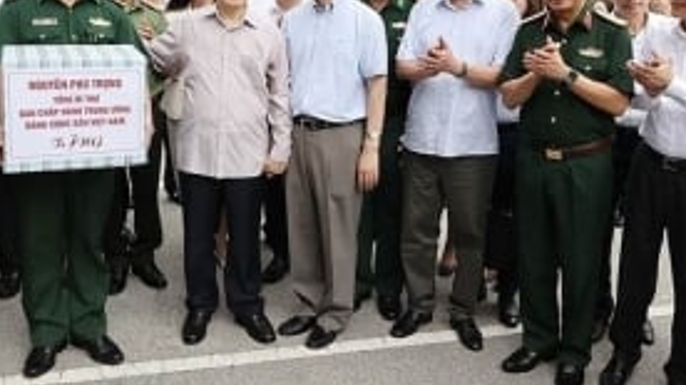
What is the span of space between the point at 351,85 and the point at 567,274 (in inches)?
52.4

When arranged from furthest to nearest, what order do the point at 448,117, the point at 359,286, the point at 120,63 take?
the point at 359,286 > the point at 448,117 > the point at 120,63

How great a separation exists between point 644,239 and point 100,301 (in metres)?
2.47

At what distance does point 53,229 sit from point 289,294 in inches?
62.3

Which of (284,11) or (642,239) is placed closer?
(642,239)

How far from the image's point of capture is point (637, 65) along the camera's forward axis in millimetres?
3151

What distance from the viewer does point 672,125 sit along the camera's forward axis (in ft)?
11.0

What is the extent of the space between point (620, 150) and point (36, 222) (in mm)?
3326

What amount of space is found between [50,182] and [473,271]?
2081 mm

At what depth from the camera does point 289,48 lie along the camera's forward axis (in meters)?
4.03

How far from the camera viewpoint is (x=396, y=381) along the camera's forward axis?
12.2 ft

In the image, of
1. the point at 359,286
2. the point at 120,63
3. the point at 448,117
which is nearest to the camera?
the point at 120,63

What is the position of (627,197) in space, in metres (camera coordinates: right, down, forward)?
(1.27, 0.01, 3.67)

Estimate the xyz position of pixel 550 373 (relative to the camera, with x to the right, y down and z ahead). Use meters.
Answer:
(0.95, 0.83, 3.85)

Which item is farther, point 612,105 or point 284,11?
point 284,11

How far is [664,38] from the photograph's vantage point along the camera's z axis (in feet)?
11.5

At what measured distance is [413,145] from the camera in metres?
4.04

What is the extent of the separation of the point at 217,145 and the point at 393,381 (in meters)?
1.36

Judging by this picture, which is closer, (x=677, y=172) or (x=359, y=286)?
(x=677, y=172)

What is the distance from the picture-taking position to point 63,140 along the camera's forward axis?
129 inches

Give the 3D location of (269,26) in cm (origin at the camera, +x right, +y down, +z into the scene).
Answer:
(-35, -81, 383)

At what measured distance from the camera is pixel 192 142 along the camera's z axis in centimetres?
390

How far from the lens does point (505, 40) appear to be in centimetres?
393
